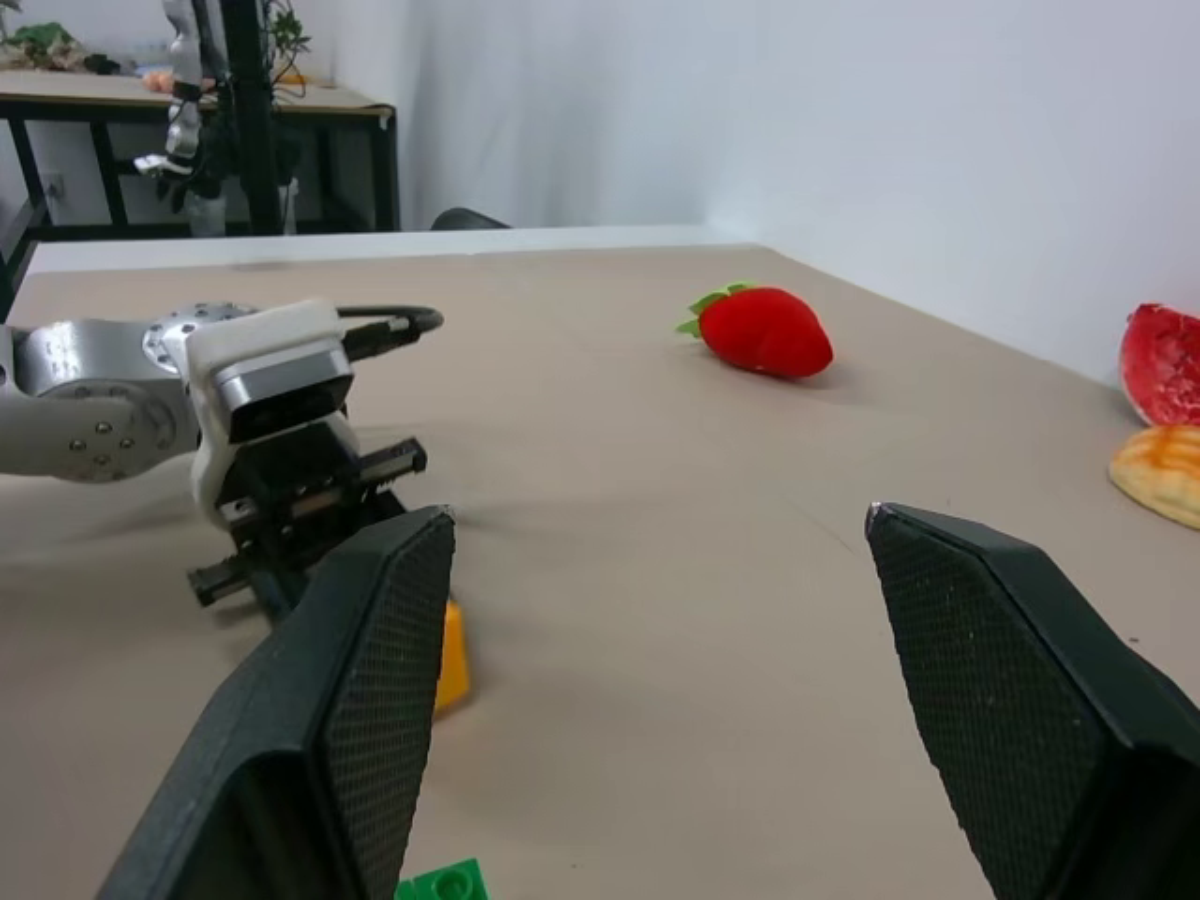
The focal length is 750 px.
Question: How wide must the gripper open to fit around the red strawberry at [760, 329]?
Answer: Roughly 0.059 m

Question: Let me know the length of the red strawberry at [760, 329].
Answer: Roughly 0.093 m

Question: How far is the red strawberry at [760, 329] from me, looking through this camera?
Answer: Roughly 0.514 m

